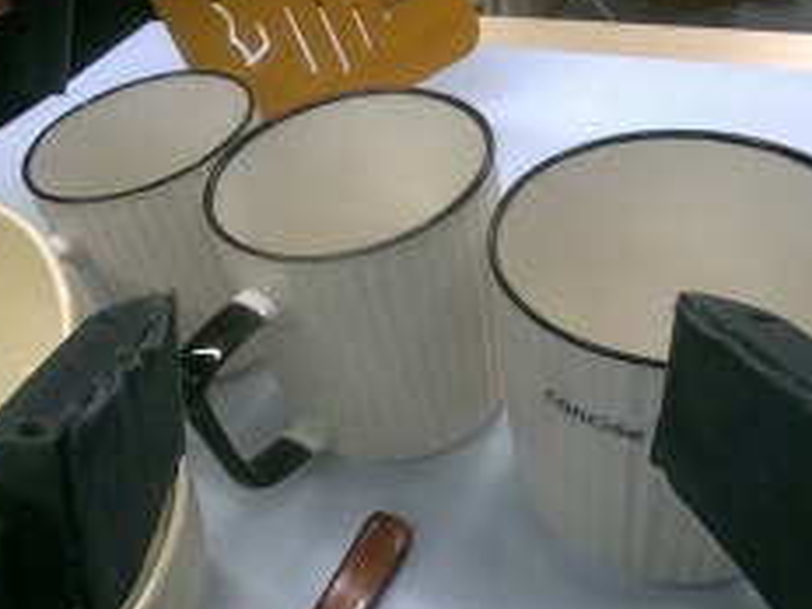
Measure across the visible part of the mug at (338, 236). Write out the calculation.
Real size ≈ 11.9 cm
Edges: (336, 96), (342, 453)
Size in the image = √((342 − 336)² + (453 − 96)²) = 357 px
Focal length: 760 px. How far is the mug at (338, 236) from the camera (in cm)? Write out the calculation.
Depth = focal length × real size / size in the image = 760 × 11.9 / 357 = 25.3 cm
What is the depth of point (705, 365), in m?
0.089
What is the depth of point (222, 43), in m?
0.343
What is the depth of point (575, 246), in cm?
22.3
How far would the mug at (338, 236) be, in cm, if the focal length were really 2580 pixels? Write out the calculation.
Depth = focal length × real size / size in the image = 2580 × 11.9 / 357 = 86.0 cm
